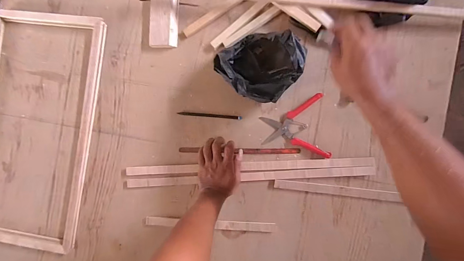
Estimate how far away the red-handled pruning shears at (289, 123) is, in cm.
62.3
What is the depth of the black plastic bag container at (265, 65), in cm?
57.5
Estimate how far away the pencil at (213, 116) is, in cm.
66.2
